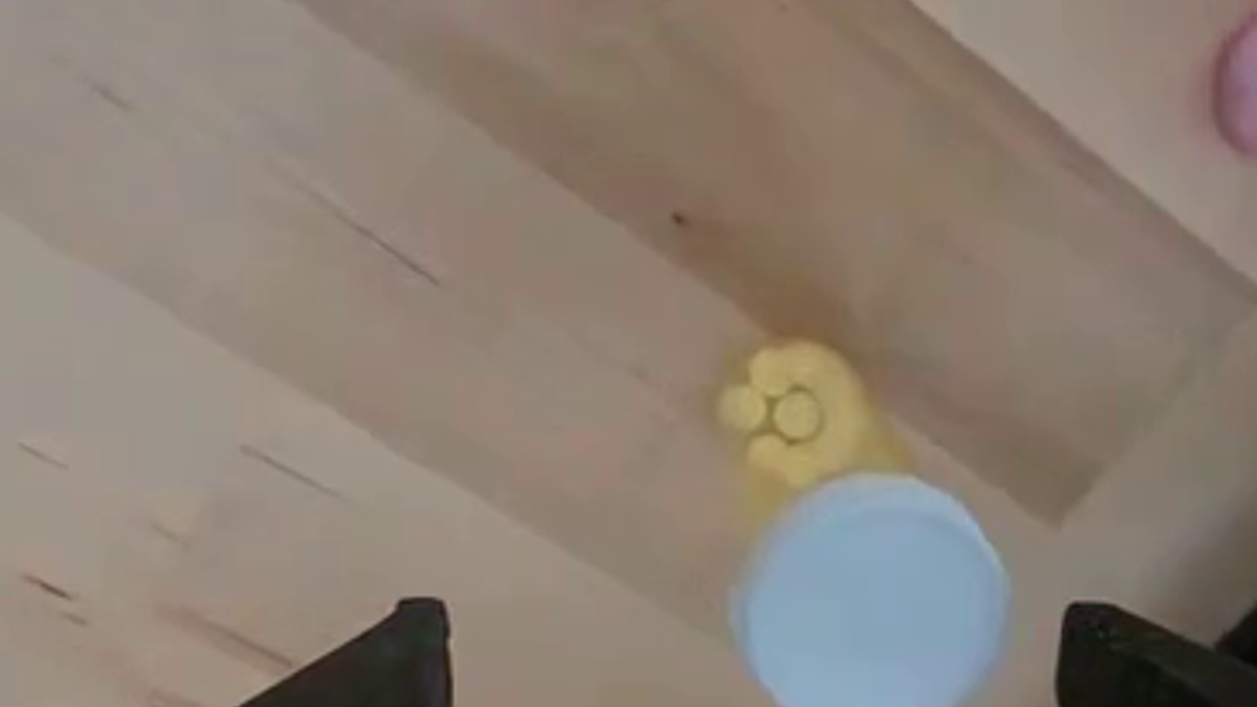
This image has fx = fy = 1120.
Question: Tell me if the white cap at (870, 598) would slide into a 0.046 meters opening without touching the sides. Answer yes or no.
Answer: yes

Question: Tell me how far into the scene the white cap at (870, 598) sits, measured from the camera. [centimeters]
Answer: 10.3

